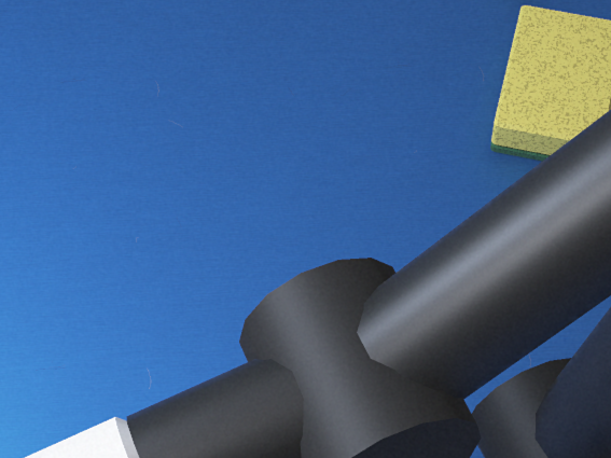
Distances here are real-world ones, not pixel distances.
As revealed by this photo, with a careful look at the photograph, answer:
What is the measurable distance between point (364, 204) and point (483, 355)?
0.374 meters

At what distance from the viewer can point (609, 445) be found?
0.484 m

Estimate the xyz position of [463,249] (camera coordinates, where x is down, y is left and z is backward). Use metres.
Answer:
(0.006, -0.047, -0.377)

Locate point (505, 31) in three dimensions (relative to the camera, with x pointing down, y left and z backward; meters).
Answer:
(-0.128, -0.130, -0.823)

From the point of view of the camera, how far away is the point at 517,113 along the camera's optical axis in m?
0.749

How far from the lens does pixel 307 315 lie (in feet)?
1.301

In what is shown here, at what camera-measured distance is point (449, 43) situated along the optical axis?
0.818 m

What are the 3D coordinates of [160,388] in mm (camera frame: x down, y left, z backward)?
(84, 77, -682)

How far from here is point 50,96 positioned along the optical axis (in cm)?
80.0

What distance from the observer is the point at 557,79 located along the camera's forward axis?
2.506 ft

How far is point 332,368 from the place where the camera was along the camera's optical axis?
38.6 cm

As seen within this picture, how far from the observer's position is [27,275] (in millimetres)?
725

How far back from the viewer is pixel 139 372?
68.8 cm

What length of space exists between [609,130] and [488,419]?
0.196 meters

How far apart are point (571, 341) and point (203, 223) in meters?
0.220
